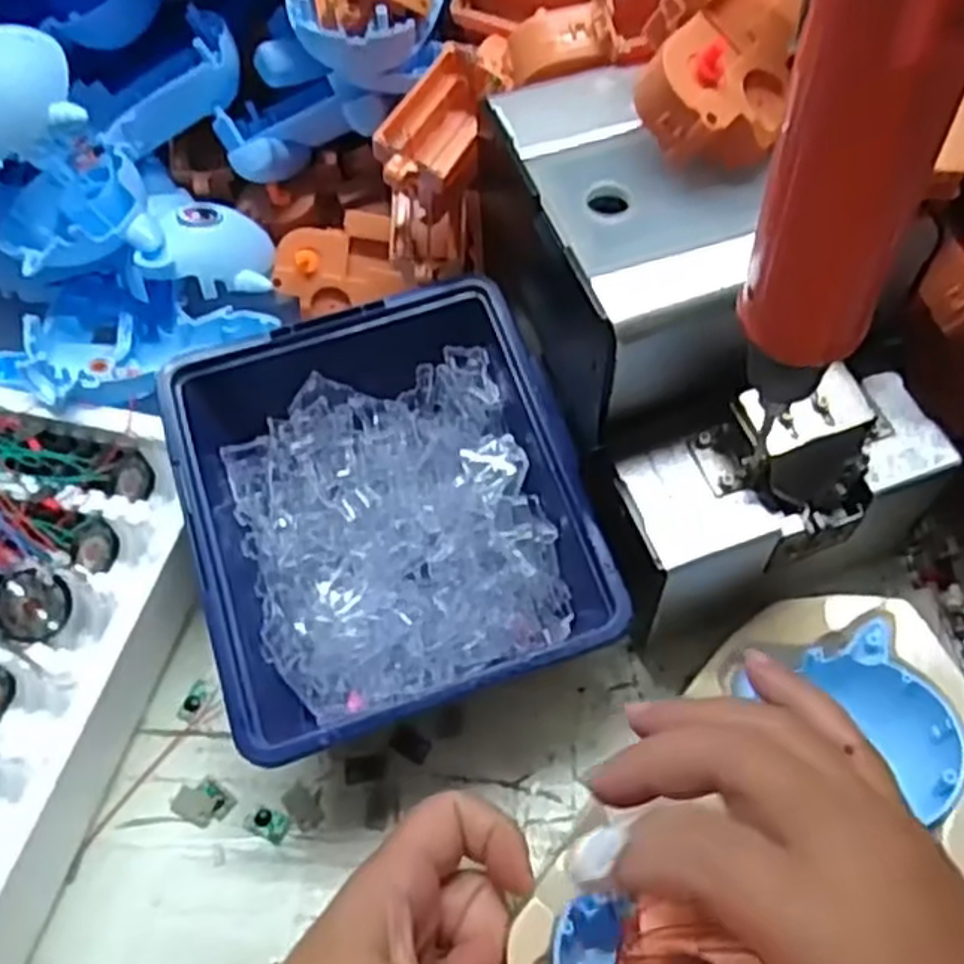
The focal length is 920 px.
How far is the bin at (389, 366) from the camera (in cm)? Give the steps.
Edge pixels: (199, 579), (572, 441)
True size ~ 16.0 cm
Apparent size = sqrt((572 - 199)**2 + (579 - 441)**2) = 398 px
Depth = focal length * true size / apparent size = 920 * 16.0 / 398 = 37.0 cm
